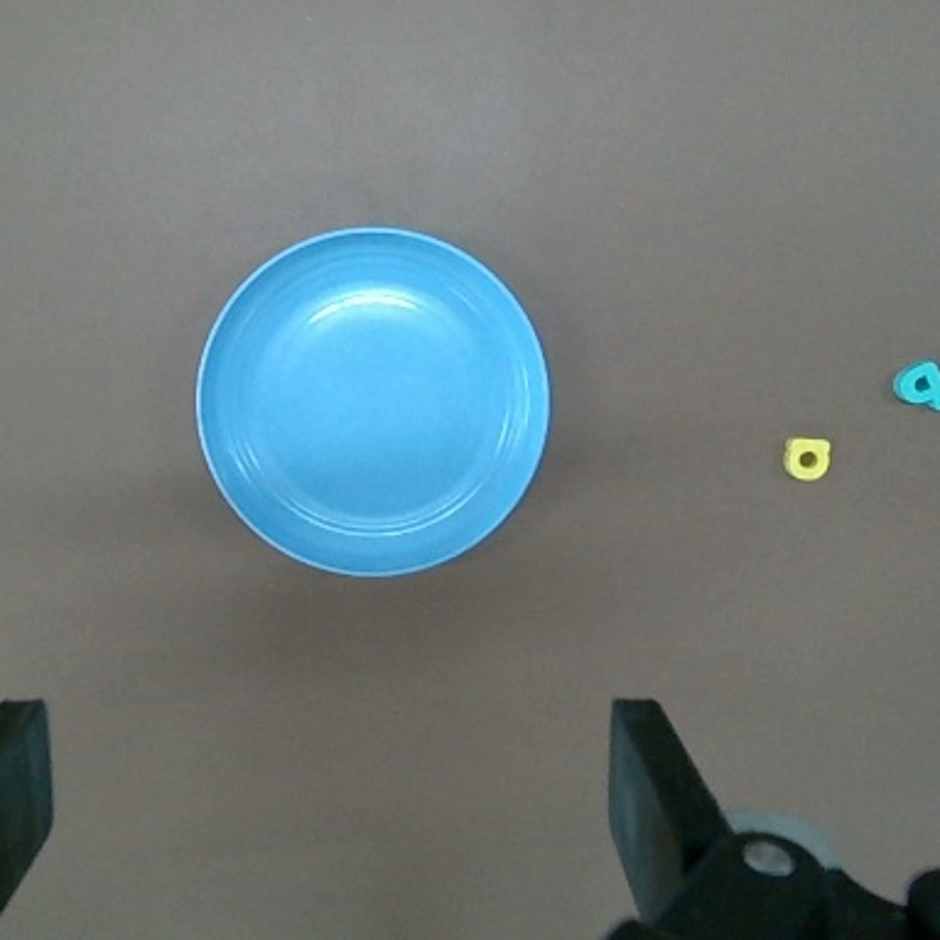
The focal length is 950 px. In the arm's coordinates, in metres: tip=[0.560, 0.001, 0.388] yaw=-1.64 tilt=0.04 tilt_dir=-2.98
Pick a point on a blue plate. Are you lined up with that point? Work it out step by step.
Blue plate: at (369, 401)
Going straight down, the gripper lands at: (369, 384)
Gap right in the picture ~ 0.000 m
Gap up in the picture ~ -0.010 m
Picture right, in the arm's axes = (cos(yaw), sin(yaw)) = (cos(-1.64), sin(-1.64)) = (-0.069, -0.998)
Picture up, in the arm's axes = (-sin(yaw), cos(yaw)) = (0.998, -0.069)
Move = gap right * picture right + gap up * picture up = 0.000 * (-0.069, -0.998) + (-0.010) * (0.998, -0.069) = (-0.010, 0.001) m
Target = tip + move = (0.560, 0.001) + (-0.010, 0.001) = (0.550, 0.002) m
Distance to move = sqrt((-0.010)**2 + 0.001**2) = 0.010 m
Lined up (within 0.02 m)? 0.010 < 0.02, so yes
